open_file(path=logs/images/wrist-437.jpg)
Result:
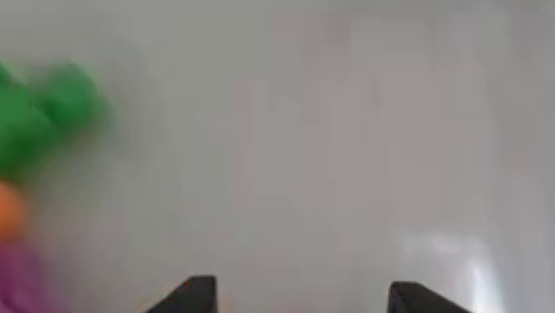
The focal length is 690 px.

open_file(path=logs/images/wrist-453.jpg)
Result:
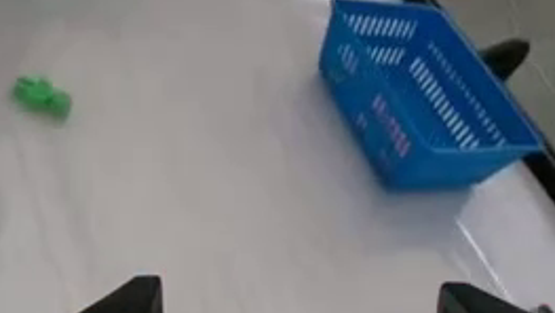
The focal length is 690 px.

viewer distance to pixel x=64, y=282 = 341 mm
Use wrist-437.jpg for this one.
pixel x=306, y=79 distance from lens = 174 mm
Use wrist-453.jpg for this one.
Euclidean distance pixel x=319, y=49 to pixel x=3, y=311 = 315 mm
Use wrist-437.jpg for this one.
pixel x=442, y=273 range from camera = 155 mm
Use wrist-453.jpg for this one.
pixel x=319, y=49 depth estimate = 538 mm
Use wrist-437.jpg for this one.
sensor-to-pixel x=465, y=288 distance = 154 mm
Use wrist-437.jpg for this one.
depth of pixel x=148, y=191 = 161 mm
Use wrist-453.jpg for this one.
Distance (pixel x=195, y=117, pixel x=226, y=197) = 64 mm
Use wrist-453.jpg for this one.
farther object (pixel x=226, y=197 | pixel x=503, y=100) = pixel x=503, y=100
